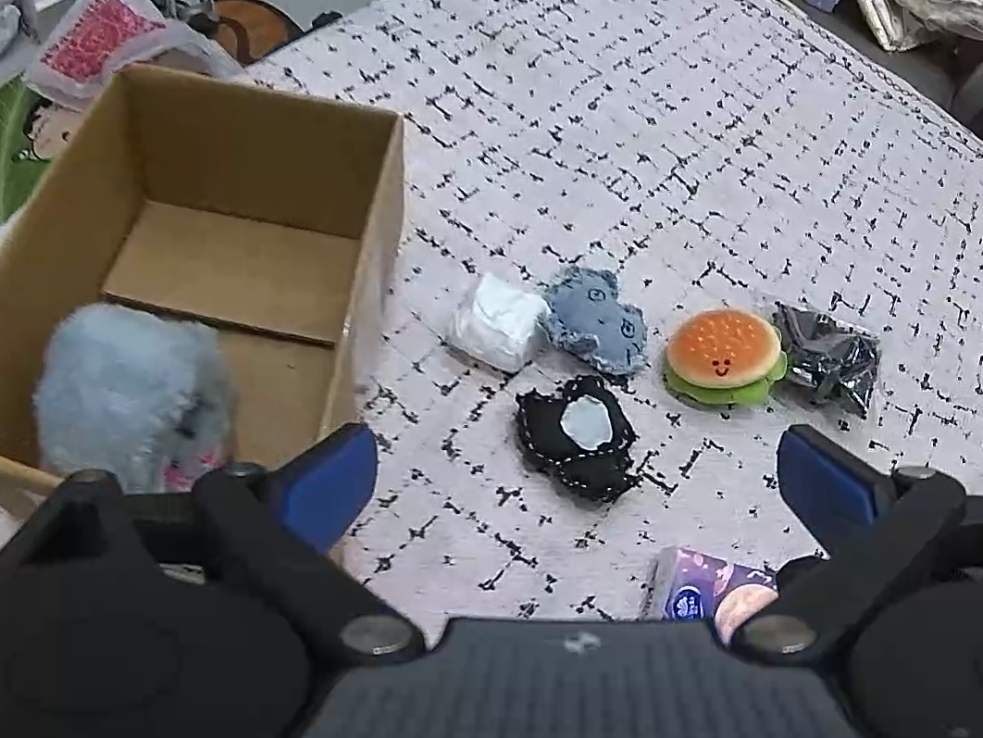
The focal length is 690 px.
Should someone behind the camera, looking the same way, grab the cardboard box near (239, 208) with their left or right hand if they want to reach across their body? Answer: Right
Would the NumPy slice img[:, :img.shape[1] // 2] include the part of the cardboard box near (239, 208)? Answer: Yes
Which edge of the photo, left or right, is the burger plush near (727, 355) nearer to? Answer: Right
